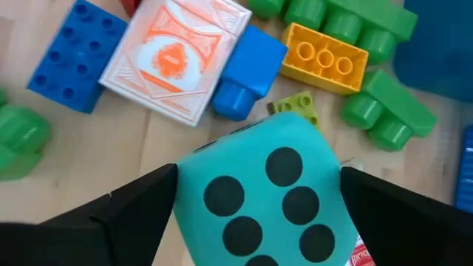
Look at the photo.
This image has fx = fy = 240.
1. If the end effector should aim straight at the teal dice cube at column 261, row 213, what in-plane move is needed?
It needs 0.0 centimetres right and 1.3 centimetres down.
2. If the end effector should aim straight at the long green brick at column 383, row 110, what in-plane move is needed?
It needs 10.0 centimetres right and 0.9 centimetres up.
3. How far past the fingertips, in the pointing direction, is the long green brick at column 383, row 110?
About 8.0 centimetres, forward only.
4. What depth does the camera see the teal dice cube at?
10.4 centimetres, roughly.
